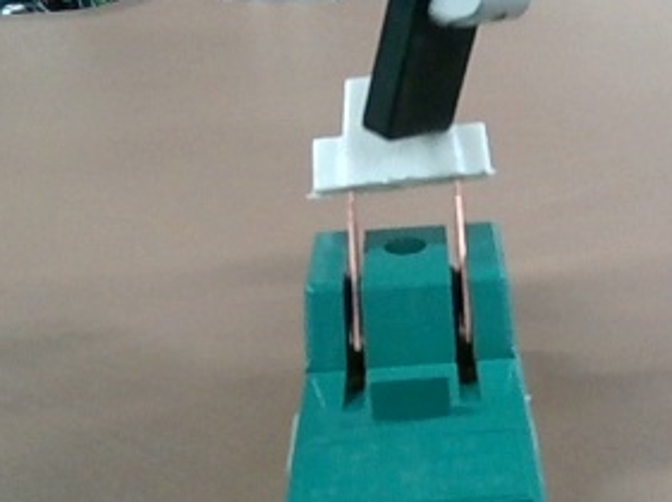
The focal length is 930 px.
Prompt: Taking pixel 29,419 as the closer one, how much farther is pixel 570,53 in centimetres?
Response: 26.6

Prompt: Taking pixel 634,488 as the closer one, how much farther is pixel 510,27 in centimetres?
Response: 38.6

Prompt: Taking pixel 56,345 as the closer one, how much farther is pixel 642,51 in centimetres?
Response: 22.9

